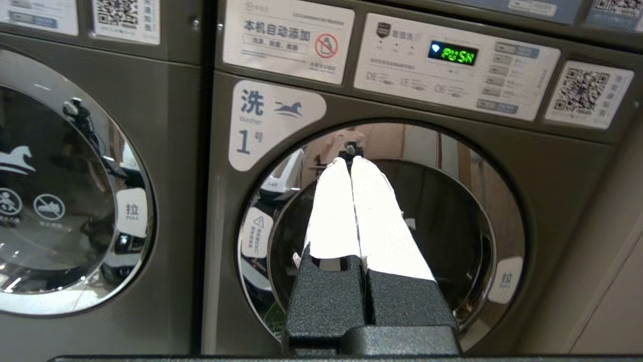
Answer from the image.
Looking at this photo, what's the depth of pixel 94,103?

0.549 metres

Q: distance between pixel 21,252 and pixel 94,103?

0.360 metres

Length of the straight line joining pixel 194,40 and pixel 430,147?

0.422 metres

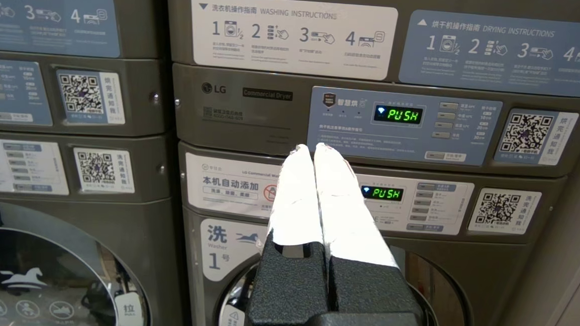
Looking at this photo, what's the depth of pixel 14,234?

0.658 metres

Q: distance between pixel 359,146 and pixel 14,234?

0.707 metres

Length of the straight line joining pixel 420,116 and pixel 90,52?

0.517 metres

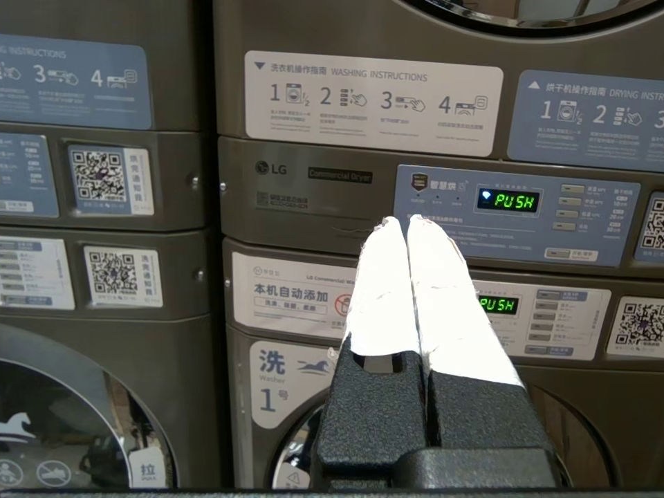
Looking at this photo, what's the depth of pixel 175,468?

0.769 metres

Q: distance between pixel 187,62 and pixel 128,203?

0.194 metres

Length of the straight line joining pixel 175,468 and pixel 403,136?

0.652 metres

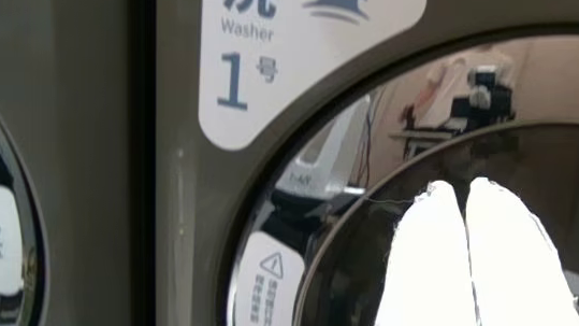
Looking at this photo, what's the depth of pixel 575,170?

0.484 metres

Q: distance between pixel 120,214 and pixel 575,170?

0.385 metres

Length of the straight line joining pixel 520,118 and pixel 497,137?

0.020 metres

